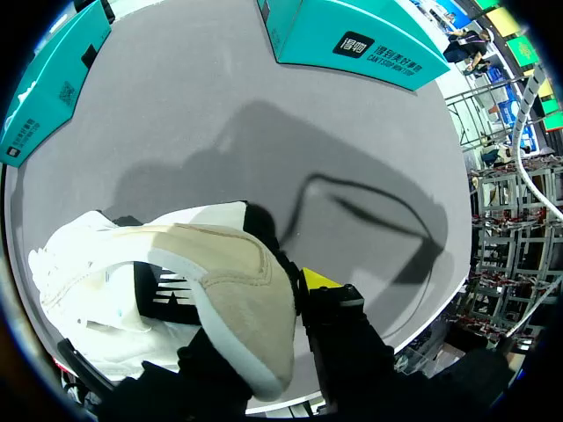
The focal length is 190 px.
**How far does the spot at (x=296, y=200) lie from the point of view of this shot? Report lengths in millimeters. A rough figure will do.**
231

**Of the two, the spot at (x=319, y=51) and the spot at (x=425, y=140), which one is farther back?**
spot at (x=425, y=140)

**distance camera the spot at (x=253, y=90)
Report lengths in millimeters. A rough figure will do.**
225

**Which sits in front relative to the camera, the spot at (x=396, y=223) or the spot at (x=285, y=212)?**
spot at (x=285, y=212)

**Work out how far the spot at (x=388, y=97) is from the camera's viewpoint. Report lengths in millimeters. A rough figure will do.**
297

